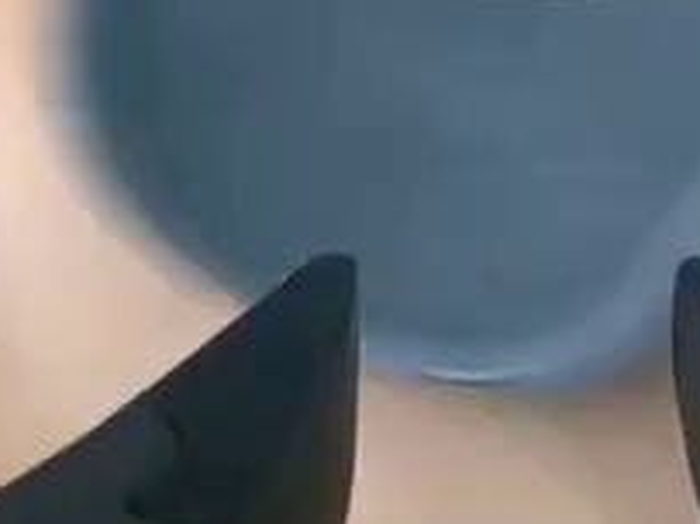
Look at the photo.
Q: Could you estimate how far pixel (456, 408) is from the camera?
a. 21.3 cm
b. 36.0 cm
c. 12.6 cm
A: a. 21.3 cm
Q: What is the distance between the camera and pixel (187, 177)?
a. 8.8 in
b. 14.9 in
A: a. 8.8 in
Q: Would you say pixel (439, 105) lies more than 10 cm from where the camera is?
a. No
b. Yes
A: b. Yes
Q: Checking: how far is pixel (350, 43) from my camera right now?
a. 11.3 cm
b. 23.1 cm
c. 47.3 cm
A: b. 23.1 cm
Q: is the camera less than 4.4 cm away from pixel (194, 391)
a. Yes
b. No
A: b. No
